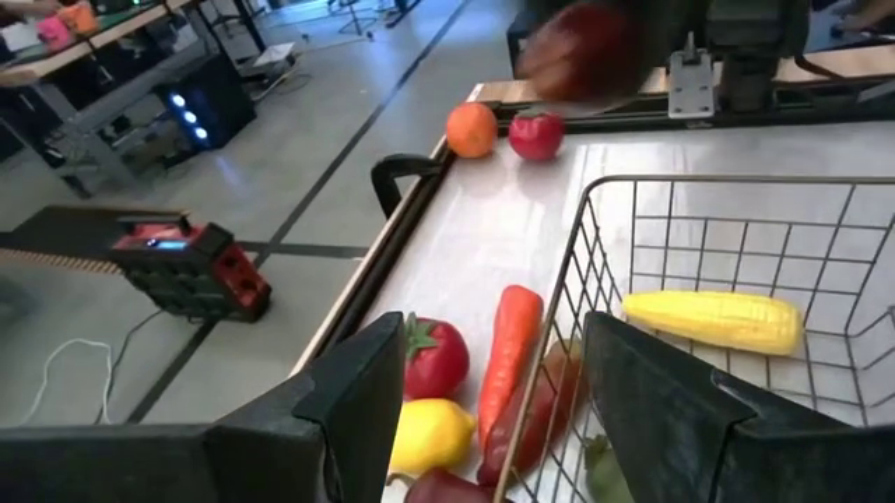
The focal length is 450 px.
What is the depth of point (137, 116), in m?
3.094
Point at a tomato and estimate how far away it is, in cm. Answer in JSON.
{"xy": [437, 368], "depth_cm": 34.2}
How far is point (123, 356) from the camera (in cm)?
180.7
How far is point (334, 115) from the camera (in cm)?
307.7
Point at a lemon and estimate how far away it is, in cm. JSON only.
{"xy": [437, 426], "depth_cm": 31.3}
